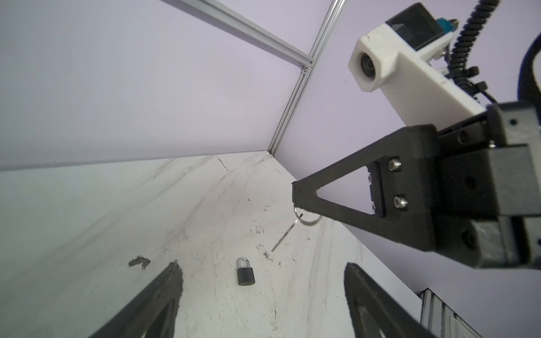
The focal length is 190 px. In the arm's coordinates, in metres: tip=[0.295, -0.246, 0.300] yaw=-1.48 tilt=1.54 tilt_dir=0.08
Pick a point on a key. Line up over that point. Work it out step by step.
Key: pixel (288, 231)
Where the gripper would land: below the picture
Error right in the picture ≈ 0.179 m
Error up in the picture ≈ 0.318 m
Picture right, in the arm's axes = (cos(yaw), sin(yaw)) = (cos(-1.48), sin(-1.48)) = (0.091, -0.996)
Picture up, in the arm's axes = (-sin(yaw), cos(yaw)) = (0.996, 0.091)
Move = error right × picture right + error up × picture up = 0.179 × (0.091, -0.996) + 0.318 × (0.996, 0.091) = (0.333, -0.149) m
Target = tip + move = (0.295, -0.246) + (0.333, -0.149) = (0.628, -0.395) m
Length of the move = √(0.333² + (-0.149)²) = 0.365 m
Lined up before moving (within 0.02 m)? 0.365 ≥ 0.02, so no
